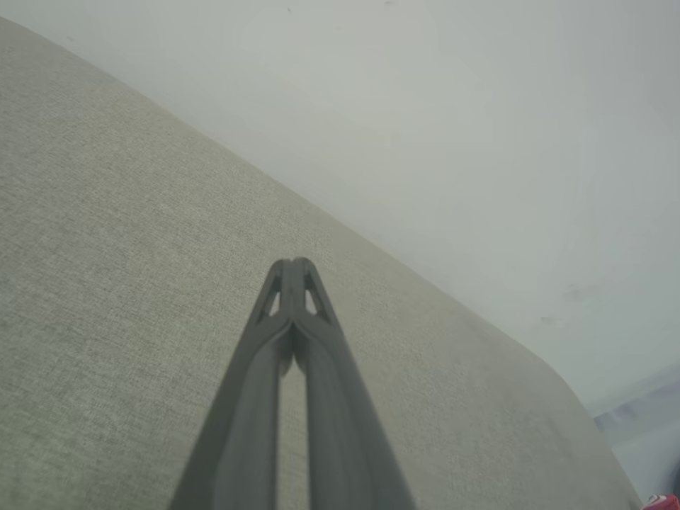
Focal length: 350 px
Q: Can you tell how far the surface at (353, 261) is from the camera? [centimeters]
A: Approx. 40.2 cm
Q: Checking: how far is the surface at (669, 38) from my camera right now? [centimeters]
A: Approx. 53.2 cm
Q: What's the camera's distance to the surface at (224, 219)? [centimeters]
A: Approx. 29.9 cm
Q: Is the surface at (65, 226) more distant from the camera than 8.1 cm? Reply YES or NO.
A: YES
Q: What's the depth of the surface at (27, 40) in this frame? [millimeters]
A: Approx. 312 mm
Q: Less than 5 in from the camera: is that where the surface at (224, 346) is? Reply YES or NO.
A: NO
